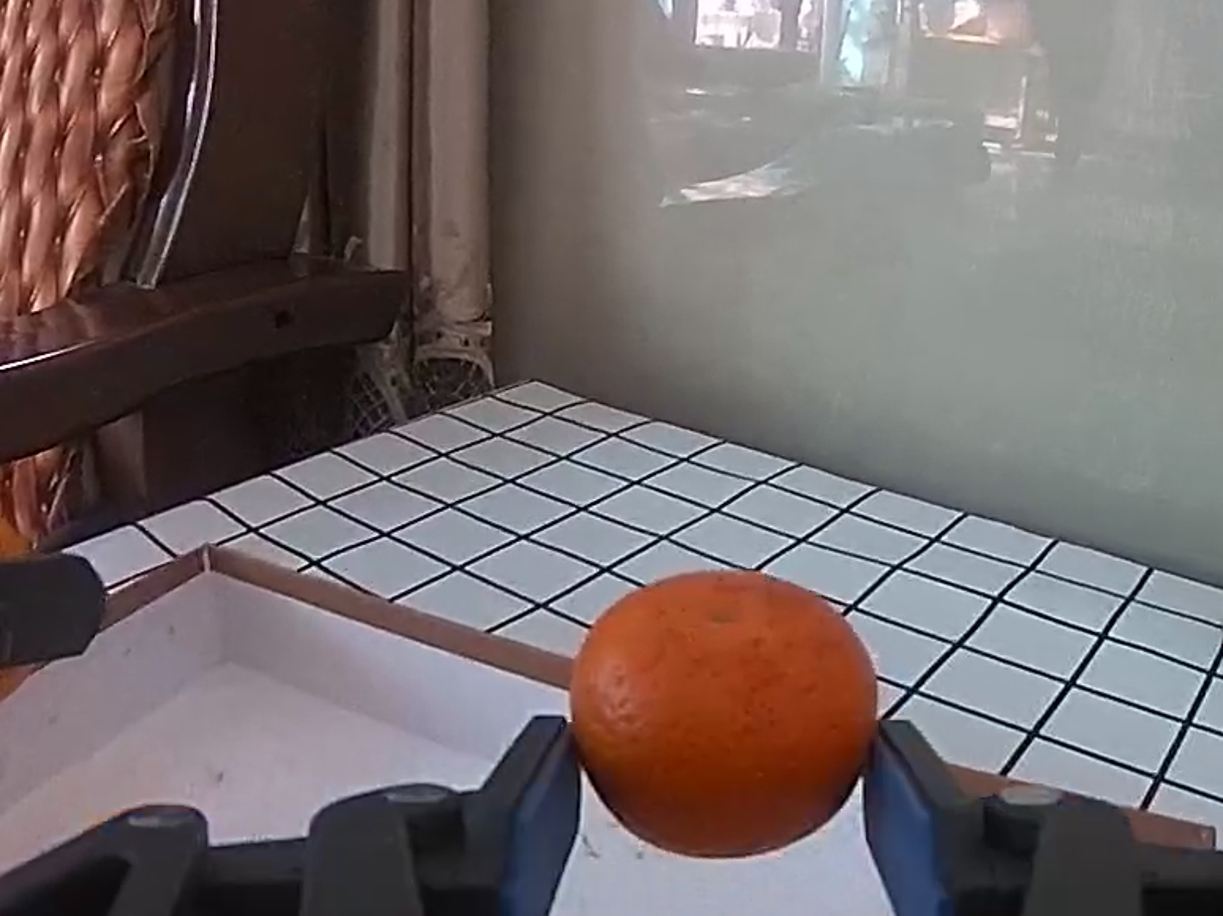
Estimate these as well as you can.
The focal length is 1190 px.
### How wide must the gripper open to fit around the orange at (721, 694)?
About 3.6 centimeters

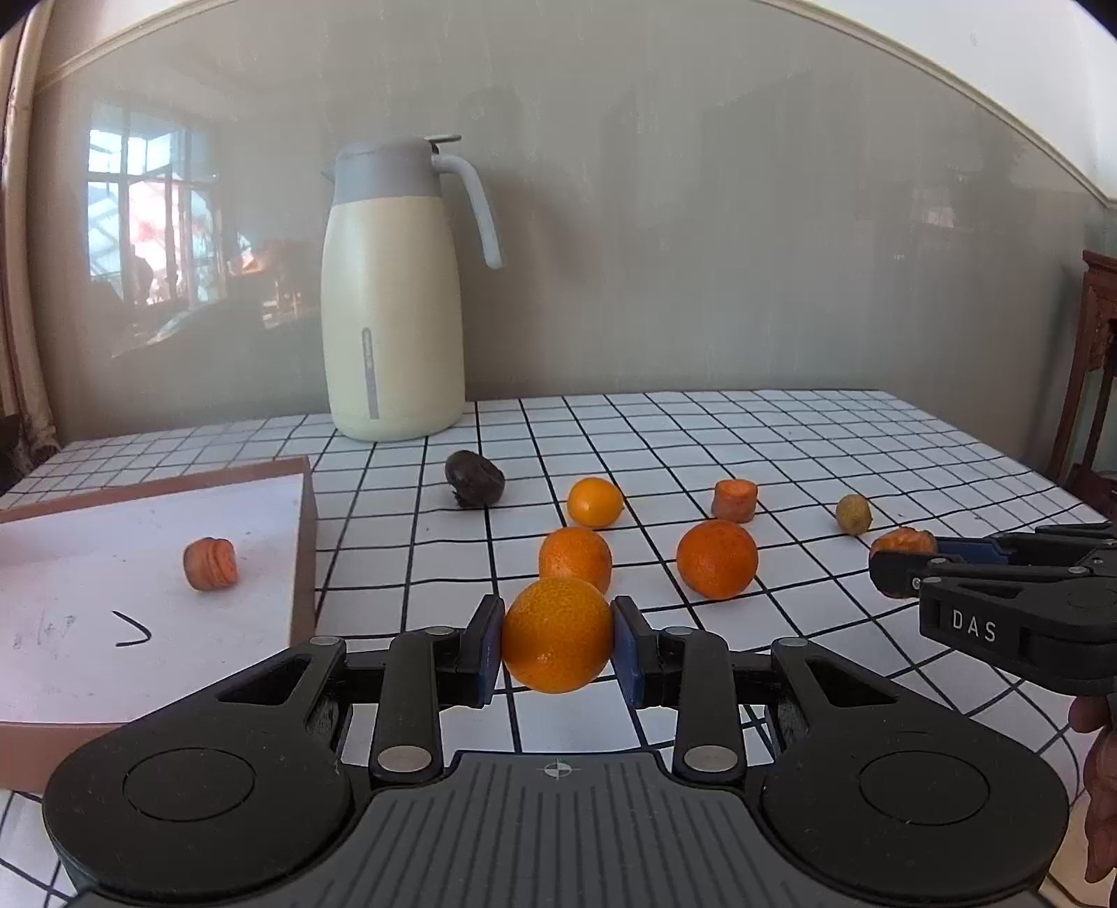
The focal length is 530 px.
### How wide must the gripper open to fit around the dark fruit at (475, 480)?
About 3.3 centimeters

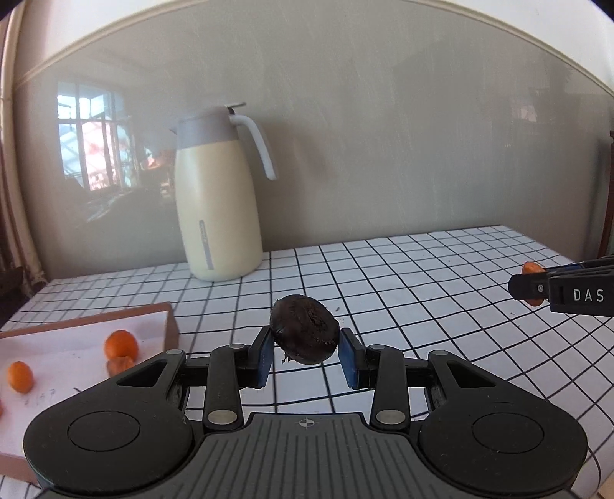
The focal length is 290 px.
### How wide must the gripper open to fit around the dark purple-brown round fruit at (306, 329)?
About 3.9 centimeters

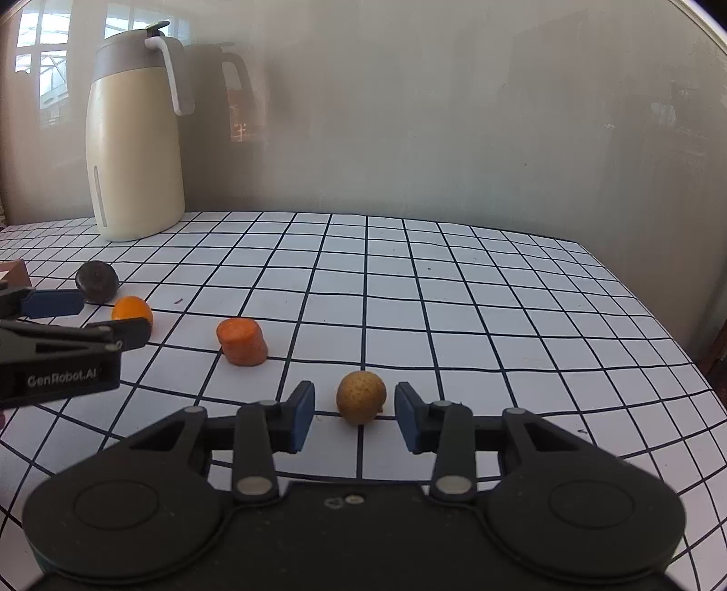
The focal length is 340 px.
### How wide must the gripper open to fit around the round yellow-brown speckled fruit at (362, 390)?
About 2.5 centimeters

